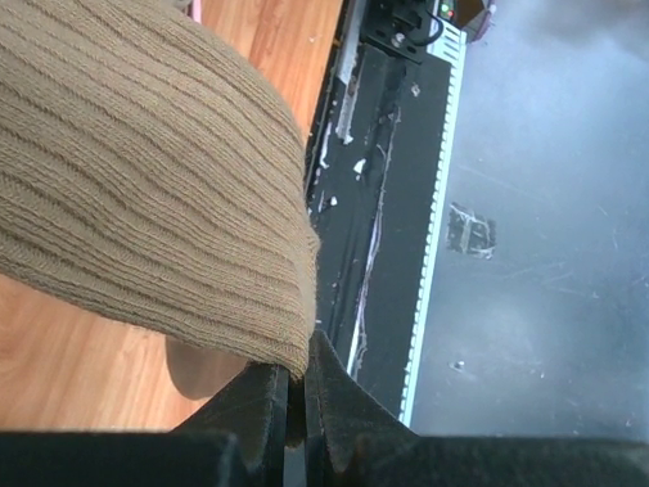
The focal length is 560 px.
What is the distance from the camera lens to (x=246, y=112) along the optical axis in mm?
123

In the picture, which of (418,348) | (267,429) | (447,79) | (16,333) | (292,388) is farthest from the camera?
(447,79)

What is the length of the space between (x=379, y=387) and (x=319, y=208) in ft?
0.512

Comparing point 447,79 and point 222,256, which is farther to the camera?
point 447,79

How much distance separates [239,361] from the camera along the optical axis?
0.367ft

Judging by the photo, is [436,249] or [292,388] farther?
[436,249]

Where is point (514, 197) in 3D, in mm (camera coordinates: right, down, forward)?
(193, -46, 573)

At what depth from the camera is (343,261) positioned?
46.7cm

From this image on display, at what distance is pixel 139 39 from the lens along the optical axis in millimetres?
110

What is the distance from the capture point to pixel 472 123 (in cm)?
57.1

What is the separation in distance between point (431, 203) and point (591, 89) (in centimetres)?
30.4

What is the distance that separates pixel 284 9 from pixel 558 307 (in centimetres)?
39.1

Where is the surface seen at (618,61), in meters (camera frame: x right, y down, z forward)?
(0.368, -0.228, 0.714)

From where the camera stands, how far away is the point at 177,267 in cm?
10.4

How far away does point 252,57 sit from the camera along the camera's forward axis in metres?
0.477

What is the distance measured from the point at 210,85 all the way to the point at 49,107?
34 millimetres

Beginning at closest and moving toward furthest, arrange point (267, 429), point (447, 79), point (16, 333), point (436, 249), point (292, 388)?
1. point (267, 429)
2. point (292, 388)
3. point (16, 333)
4. point (436, 249)
5. point (447, 79)

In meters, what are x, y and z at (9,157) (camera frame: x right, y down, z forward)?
(-0.053, -0.014, 0.091)

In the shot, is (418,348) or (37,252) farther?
(418,348)

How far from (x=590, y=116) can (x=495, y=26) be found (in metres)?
0.157

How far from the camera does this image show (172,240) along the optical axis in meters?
0.105

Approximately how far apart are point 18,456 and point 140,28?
0.098 metres

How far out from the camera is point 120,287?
100 millimetres
